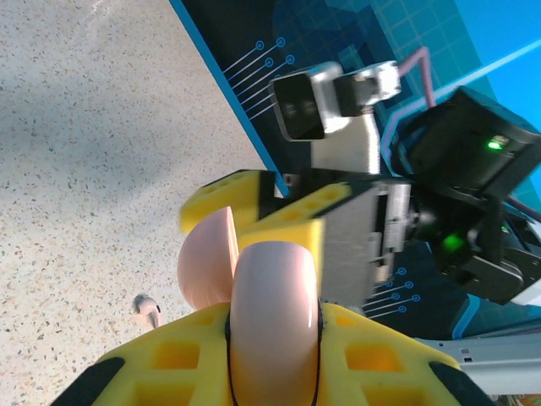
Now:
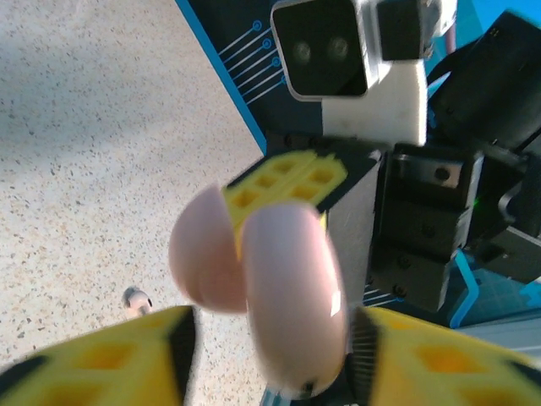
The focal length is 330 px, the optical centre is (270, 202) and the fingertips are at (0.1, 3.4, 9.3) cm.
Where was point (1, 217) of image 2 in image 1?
[23, 227]
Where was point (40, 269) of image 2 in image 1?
[58, 276]
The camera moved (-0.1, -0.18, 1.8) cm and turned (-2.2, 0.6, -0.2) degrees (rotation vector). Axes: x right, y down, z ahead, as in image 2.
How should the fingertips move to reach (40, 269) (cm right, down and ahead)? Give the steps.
Same point in image 1: (58, 276)
Lens distortion: small
Without the rotation = (58, 276) rotated by (2.2, -0.6, 0.2) degrees = (55, 263)
Shift in x = 55 - 40 = 15 px
Pixels from centre = 55 - 270 = -215 px
Depth = (focal length * move right - pixels from centre * move ahead) / shift = (330 * (-0.1) - (-215) * 1.8) / 15 = (-33 - (-387)) / 15 = 354 / 15 = 23.6 cm
Right of the camera ≈ -16.6 cm
Down from the camera ≈ 4.8 cm
Offset = (right, down, depth) - fingertips = (-16.6, 4.8, 23.6) - (0.1, 3.4, 9.3) = (-16.7, 1.4, 14.3) cm
Between the fingers? no
